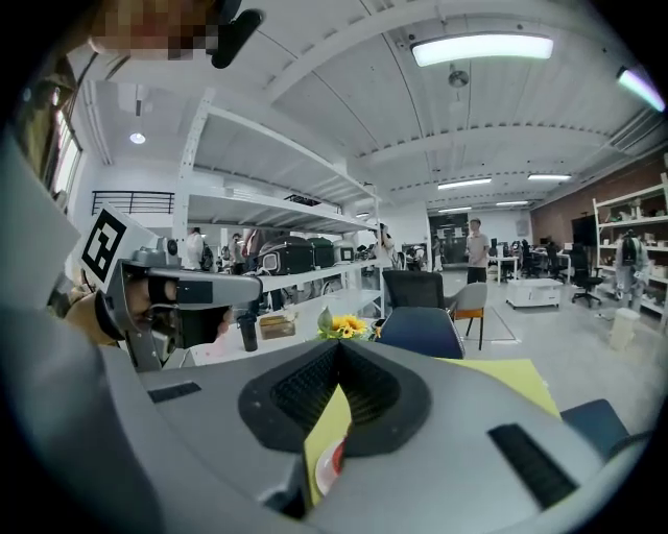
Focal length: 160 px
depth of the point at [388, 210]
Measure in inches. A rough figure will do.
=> 216 inches
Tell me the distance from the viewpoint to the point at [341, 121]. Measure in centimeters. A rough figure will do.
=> 178 centimeters
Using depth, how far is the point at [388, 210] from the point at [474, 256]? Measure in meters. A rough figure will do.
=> 3.71 meters
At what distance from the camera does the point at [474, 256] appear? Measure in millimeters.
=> 2333 millimeters
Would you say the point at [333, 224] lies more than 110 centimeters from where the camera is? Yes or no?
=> yes
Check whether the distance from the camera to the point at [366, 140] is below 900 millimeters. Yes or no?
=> no
